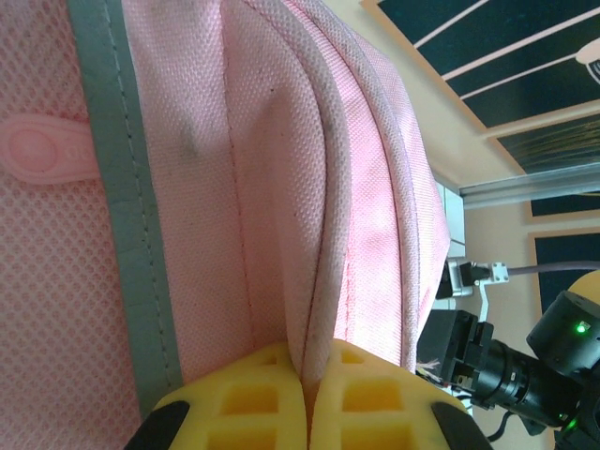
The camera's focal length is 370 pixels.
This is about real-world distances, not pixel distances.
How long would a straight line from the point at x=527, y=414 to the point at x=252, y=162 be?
Estimated: 38.6 centimetres.
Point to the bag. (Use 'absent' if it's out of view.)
x=234, y=187
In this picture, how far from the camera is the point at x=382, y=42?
Depth: 36.3 centimetres.
